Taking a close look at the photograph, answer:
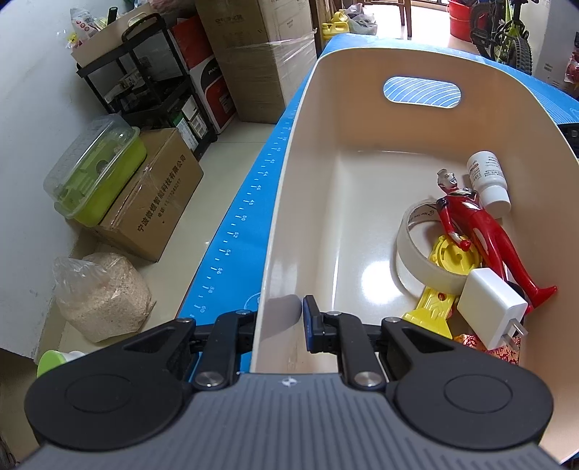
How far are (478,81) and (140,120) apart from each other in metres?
0.963

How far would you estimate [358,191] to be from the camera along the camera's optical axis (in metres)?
0.254

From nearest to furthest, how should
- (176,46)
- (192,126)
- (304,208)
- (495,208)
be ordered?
(304,208)
(495,208)
(176,46)
(192,126)

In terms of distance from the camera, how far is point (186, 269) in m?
0.772

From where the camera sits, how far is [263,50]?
0.731 m

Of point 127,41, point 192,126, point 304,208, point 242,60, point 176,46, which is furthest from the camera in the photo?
point 192,126

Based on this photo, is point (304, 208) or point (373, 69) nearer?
point (304, 208)

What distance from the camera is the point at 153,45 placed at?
0.674 meters

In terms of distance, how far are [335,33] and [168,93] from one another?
886mm

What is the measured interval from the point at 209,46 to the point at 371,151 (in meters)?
0.882

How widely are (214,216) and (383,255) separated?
2.342ft

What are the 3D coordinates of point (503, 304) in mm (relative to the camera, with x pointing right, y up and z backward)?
(125, -40, -117)

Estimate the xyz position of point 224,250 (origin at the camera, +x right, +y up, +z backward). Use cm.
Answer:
(-6.1, -1.3, -24.7)

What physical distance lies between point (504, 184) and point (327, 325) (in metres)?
0.224

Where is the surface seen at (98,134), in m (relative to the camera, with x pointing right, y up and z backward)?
(-0.538, 0.288, -0.583)

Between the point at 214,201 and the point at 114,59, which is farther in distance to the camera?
the point at 214,201

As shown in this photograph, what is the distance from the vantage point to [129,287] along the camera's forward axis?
2.164 ft

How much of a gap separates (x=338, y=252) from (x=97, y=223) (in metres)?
0.712

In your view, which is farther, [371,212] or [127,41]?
[127,41]

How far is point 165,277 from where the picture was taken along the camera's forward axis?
0.772 m

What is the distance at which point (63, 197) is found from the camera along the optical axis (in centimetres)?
56.1

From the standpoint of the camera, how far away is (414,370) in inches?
2.30

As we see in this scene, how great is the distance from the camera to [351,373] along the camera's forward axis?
2.43 inches
